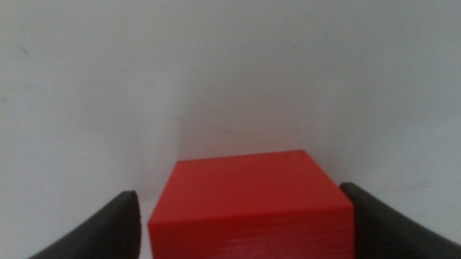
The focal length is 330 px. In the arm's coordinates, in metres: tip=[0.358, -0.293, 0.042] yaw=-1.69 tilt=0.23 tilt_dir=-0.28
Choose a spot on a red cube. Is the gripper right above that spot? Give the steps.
Red cube: at (248, 205)
Where the gripper would land: (244, 209)
Error right in the picture ≈ -0.001 m
Error up in the picture ≈ 0.013 m
Picture right, in the arm's axes = (cos(yaw), sin(yaw)) = (cos(-1.69), sin(-1.69)) = (-0.119, -0.993)
Picture up, in the arm's axes = (-sin(yaw), cos(yaw)) = (0.993, -0.119)
Move = error right * picture right + error up * picture up = -0.001 * (-0.119, -0.993) + 0.013 * (0.993, -0.119) = (0.013, -0.001) m
New position = tip + move = (0.358, -0.293) + (0.013, -0.001) = (0.371, -0.294) m
Length of the move = sqrt(0.013^2 + (-0.001)^2) = 0.013 m
Lined up (within 0.02 m)? 0.013 < 0.02, so yes
